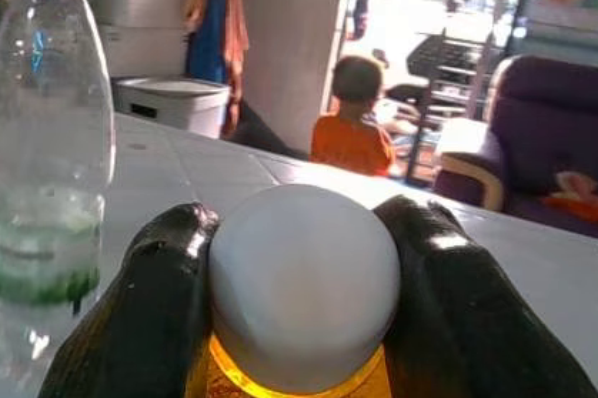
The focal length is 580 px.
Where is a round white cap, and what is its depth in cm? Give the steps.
Position in the image: (303, 261)
Edges: (304, 186), (304, 393)
Apparent size = 393 - 186 = 207 px
True size: about 3.0 cm
Depth = focal length * true size / apparent size = 580 * 3.0 / 207 = 8.4 cm
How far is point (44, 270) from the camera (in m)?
0.241
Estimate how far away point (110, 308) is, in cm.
6.6
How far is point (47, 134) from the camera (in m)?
0.228
